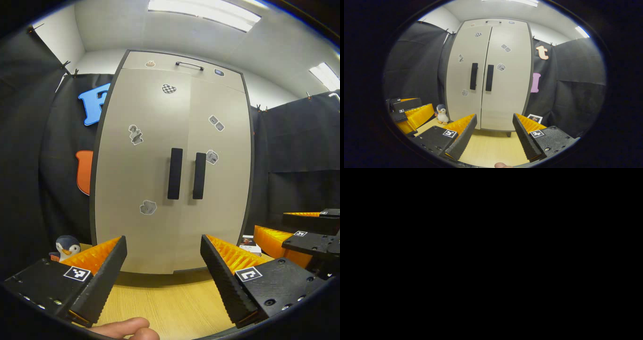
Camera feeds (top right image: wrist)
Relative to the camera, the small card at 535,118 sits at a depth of 65 centimeters.
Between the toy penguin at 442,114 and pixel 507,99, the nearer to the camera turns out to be pixel 507,99.
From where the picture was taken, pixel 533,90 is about 94 centimeters away.
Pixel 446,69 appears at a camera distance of 39 centimeters.
